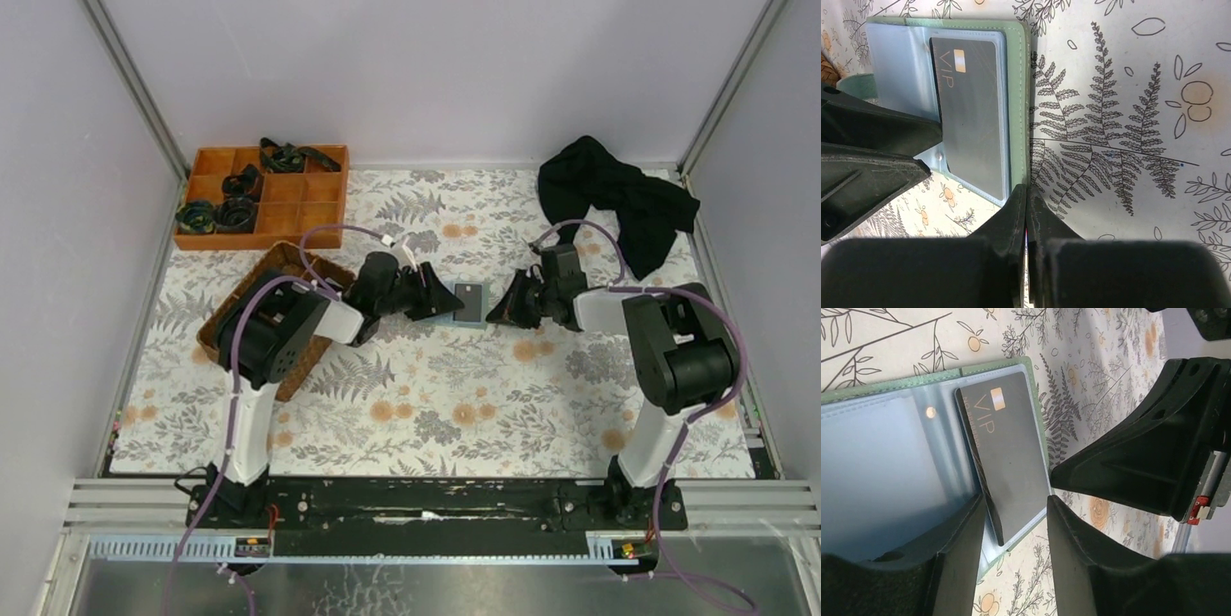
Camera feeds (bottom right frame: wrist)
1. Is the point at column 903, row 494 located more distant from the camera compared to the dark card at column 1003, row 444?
no
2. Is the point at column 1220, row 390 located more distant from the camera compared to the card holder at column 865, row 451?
yes
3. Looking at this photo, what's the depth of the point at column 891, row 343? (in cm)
around 11.9 centimeters
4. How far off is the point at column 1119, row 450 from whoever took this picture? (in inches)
around 7.6 inches
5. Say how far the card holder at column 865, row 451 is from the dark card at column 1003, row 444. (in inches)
around 2.7 inches
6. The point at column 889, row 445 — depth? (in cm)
around 11.2 centimeters
